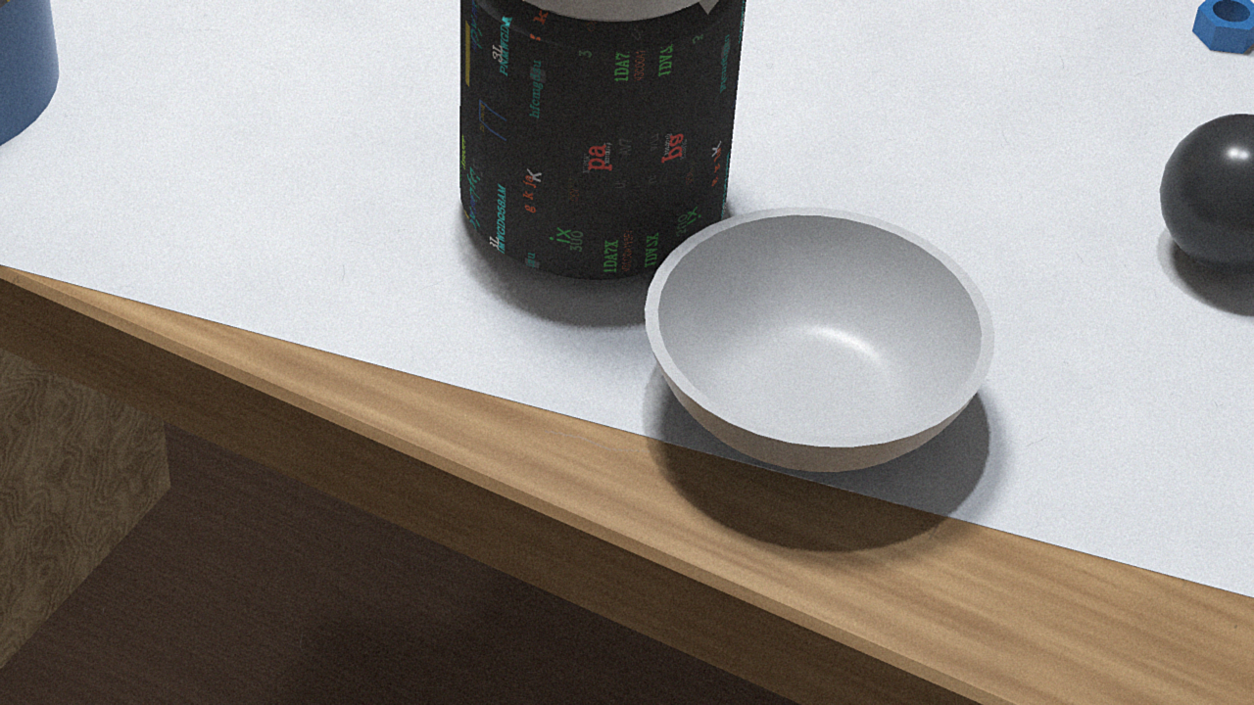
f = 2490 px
Tell me the distance from the viewpoint to the spot at x=977, y=571. Report lengths in centimeters. Answer: 55.2 cm
Between the bowl near x=818, y=336 and the nut near x=1226, y=24, how far is it (centimeters)? Answer: 17.4 cm
distance the spot at x=826, y=360 and the spot at x=991, y=84
Report lengths in centimeters. Answer: 12.6 cm
Of the nut near x=1226, y=24 and the bowl near x=818, y=336, which sits deeper in the scene? Answer: the nut
The spot at x=451, y=38 or the spot at x=577, y=217: which one is nearer the camera? Answer: the spot at x=577, y=217
Based on this photo, what's the distance between the spot at x=799, y=26 and the spot at x=451, y=38 (centimeters)? Answer: 9.7 cm
In terms of distance from the camera, does the spot at x=799, y=26 exceed the spot at x=1085, y=627? (Y/N) Answer: Y
